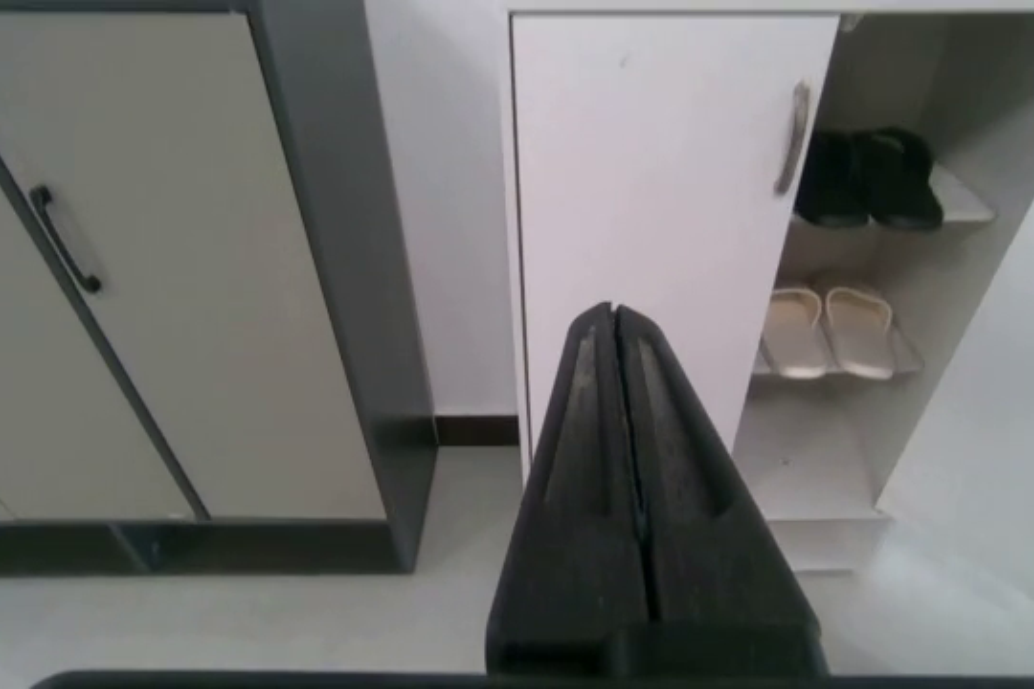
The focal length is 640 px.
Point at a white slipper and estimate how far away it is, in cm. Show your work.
Location: (856, 309)
Opposite edges: (827, 331), (892, 326)
Size in the image = √((892 − 827)² + (331 − 326)²) = 65 px
True size ≈ 8.4 cm
Distance from the camera = focal length × true size / size in the image = 640 × 8.4 / 65 = 82.7 cm
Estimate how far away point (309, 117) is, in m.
0.53
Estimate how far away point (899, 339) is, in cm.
78.1
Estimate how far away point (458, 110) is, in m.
0.76
